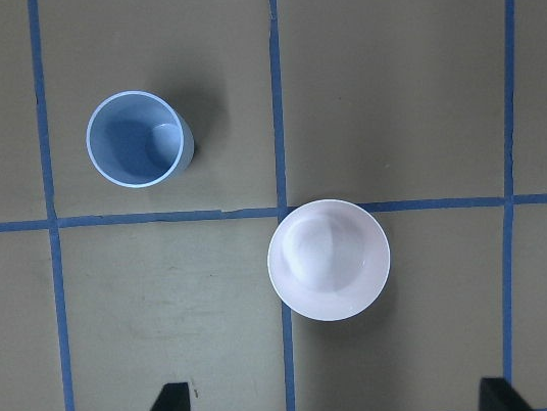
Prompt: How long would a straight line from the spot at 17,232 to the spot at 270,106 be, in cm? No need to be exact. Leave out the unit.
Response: 30

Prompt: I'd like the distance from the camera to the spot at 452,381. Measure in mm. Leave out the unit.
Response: 519

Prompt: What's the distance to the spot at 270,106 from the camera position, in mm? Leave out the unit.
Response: 496

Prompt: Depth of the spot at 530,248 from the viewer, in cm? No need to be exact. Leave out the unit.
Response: 50

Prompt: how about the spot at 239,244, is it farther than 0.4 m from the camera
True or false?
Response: True.

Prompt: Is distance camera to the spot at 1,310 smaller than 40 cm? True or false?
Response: False.

